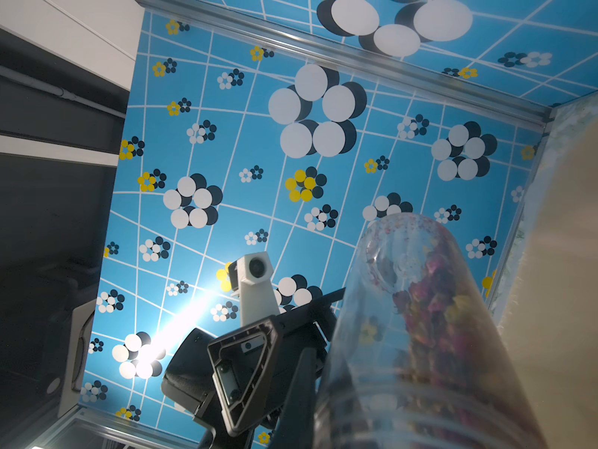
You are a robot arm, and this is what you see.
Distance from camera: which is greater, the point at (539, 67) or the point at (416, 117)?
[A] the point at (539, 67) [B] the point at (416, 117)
[B] the point at (416, 117)
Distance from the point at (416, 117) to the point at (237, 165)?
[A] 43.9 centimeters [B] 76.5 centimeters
[A] 43.9 centimeters
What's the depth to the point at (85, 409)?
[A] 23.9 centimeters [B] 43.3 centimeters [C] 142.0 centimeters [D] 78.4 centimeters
[D] 78.4 centimeters
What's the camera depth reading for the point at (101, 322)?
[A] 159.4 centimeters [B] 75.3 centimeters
[B] 75.3 centimeters
